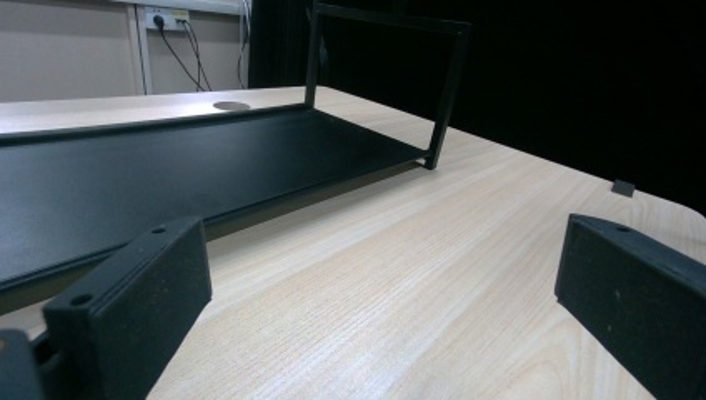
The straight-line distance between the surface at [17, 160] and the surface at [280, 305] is 23.1 cm.
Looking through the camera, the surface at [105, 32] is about 135.0 cm away.
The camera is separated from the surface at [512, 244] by 27.6 cm.
